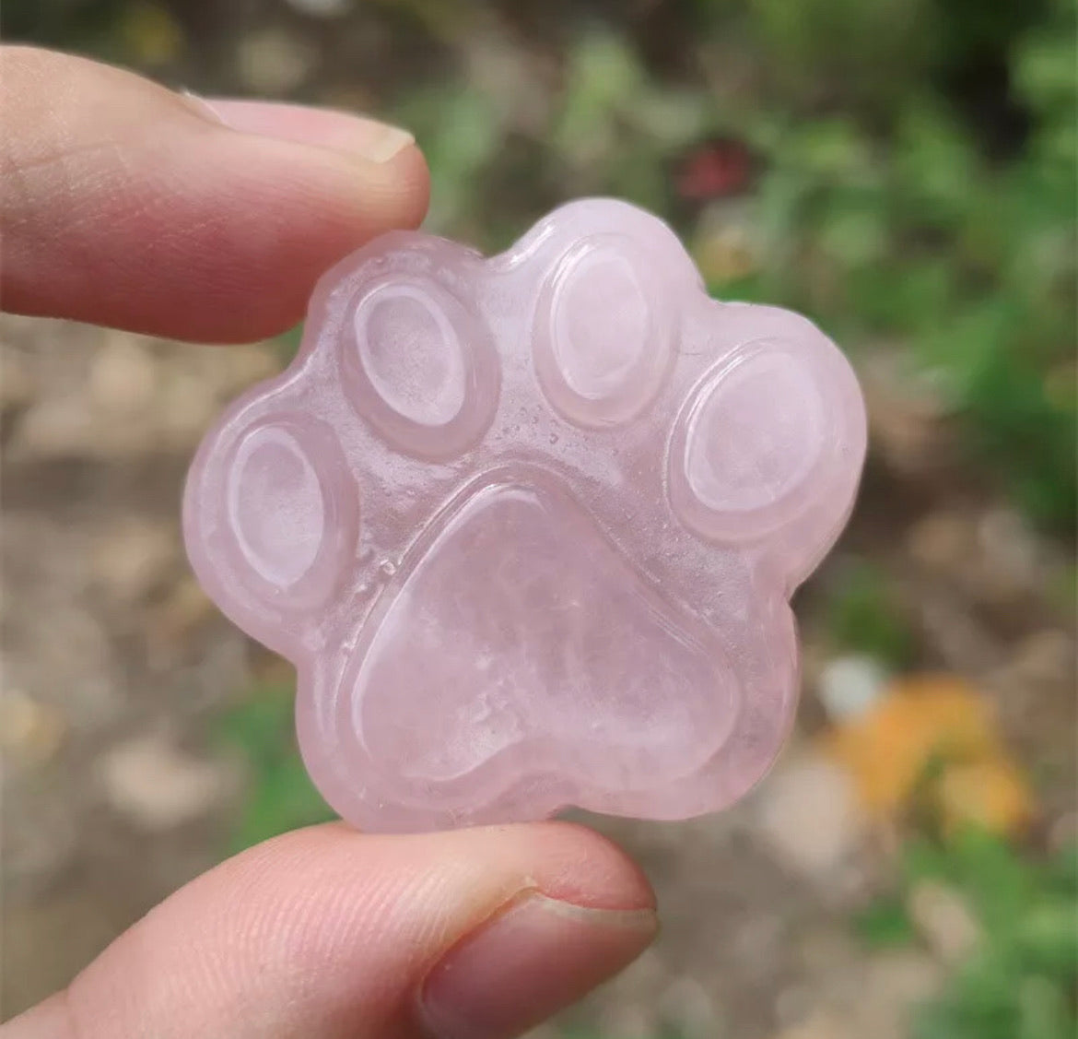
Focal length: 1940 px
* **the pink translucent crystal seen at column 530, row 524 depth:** 11.0 centimetres
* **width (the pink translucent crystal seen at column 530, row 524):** 3.7 centimetres
